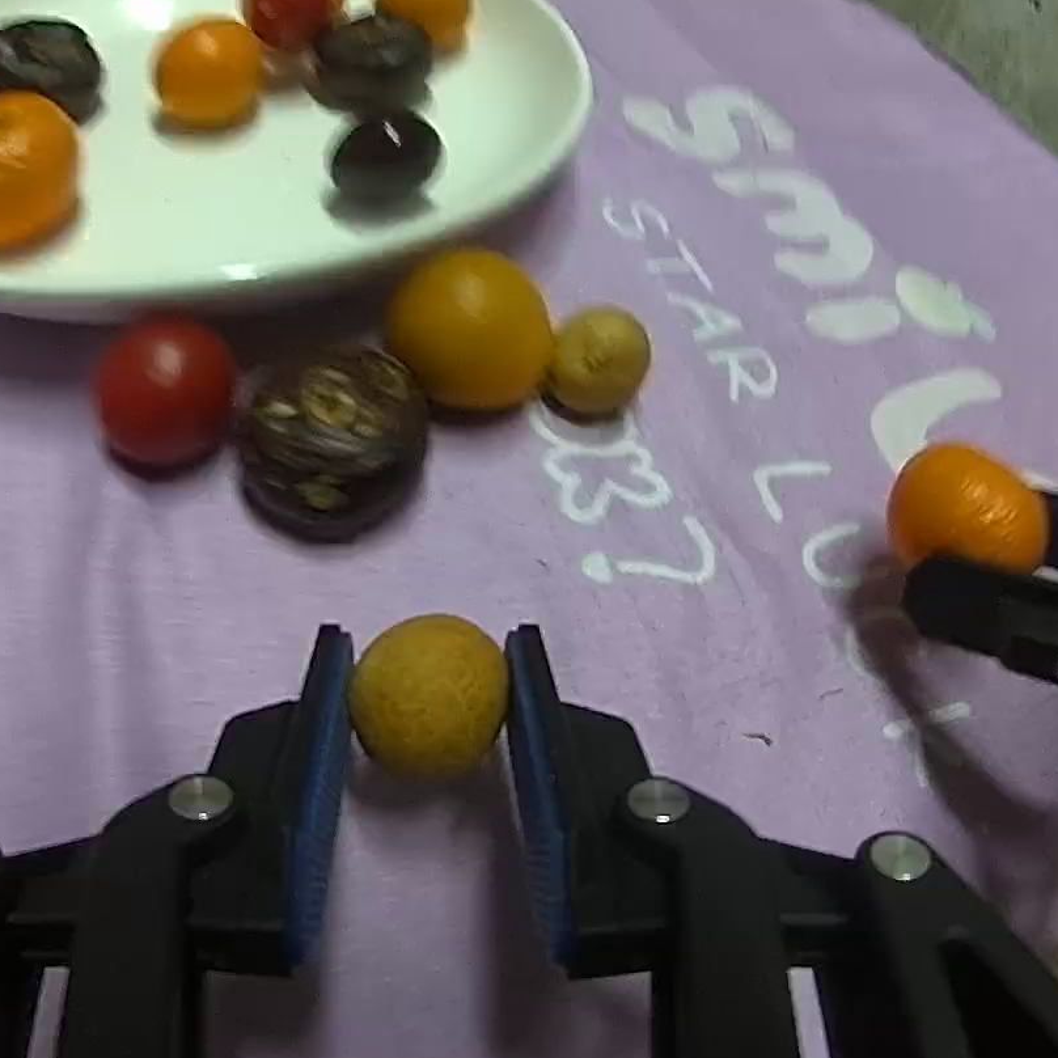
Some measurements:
In the camera image, which way does the gripper travel when it goes straight from the dark purple fruit at column 384, row 157 over to the red tomato at column 165, row 376: left or right?
Answer:
Left
If a cover slid in from the right edge of the image, would the red tomato at column 165, row 376 be hidden before or after the dark purple fruit at column 384, row 157?
Answer:
After
If this picture were rotated 90 degrees counterclockwise, which of the red tomato at column 165, row 376 or the dark purple fruit at column 384, row 157 would be further left?
Answer:
The dark purple fruit
